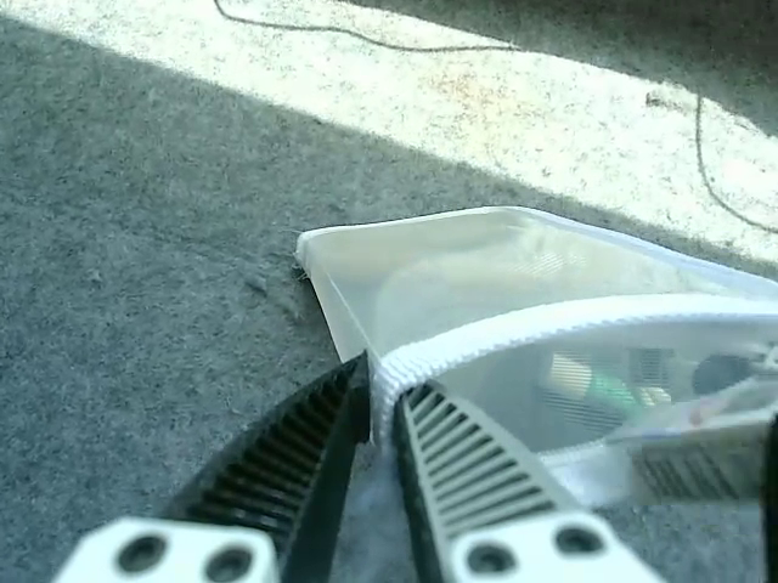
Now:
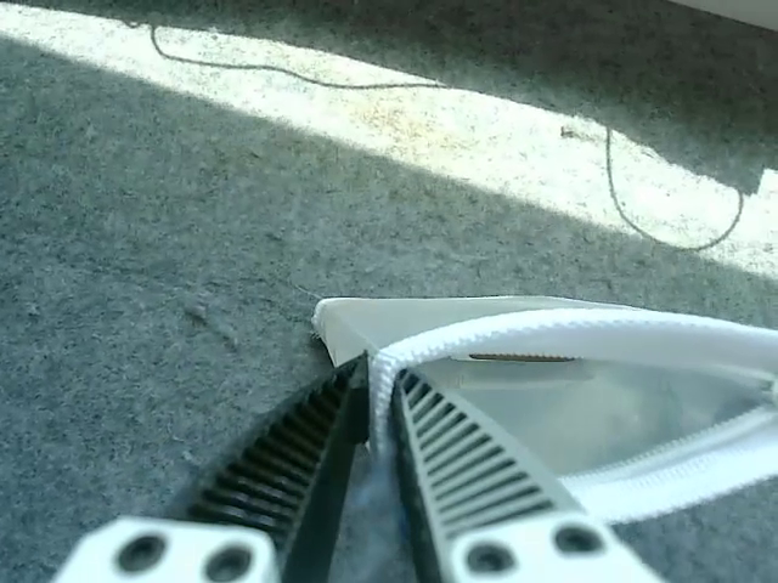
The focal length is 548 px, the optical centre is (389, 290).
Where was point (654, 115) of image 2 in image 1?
[751, 83]
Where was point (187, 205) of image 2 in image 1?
[249, 174]
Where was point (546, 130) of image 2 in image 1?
[629, 97]
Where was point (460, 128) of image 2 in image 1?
[534, 94]
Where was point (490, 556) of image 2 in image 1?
on the gripper
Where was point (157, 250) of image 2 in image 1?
[218, 219]
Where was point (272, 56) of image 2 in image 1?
[337, 16]
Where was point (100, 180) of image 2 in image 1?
[161, 146]
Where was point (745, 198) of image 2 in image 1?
out of view
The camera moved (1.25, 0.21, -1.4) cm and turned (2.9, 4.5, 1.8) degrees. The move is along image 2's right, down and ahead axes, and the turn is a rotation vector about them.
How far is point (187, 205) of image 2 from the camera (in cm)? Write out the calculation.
Match in image 1: (249, 174)
Lens distortion: small
Corrected for the turn = (249, 174) rotated by (-2.9, -4.5, -1.8) degrees = (200, 205)
Disparity in x = 200 − 187 = 13 px
Pixels from centre = 200 − 389 = -189 px
Depth = (focal length × move right − pixels from centre × move ahead) ÷ disparity = (548 × 1.25 − (-189) × (-1.4)) ÷ 13 = (685 − 264.6) ÷ 13 = 420.4 ÷ 13 = 32.3 cm
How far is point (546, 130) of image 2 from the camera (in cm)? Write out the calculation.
Match in image 1: (629, 97)
Lens distortion: small
Corrected for the turn = (629, 97) rotated by (-2.9, -4.5, -1.8) degrees = (571, 126)
Disparity in x = 571 − 546 = 25 px
Pixels from centre = 571 − 389 = 182 px
Depth = (focal length × move right − pixels from centre × move ahead) ÷ disparity = (548 × 1.25 − 182 × (-1.4)) ÷ 25 = (685 − (-254.8)) ÷ 25 = 939.8 ÷ 25 = 37.6 cm
